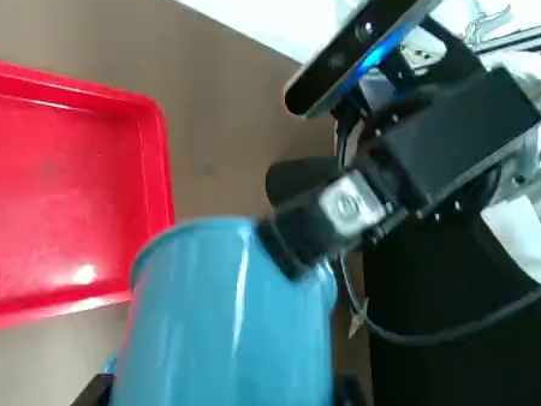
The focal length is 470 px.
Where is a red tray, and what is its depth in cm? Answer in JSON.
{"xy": [25, 179], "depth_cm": 50.3}
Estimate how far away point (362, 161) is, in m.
0.17
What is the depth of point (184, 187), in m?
0.70
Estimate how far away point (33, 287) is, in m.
0.50
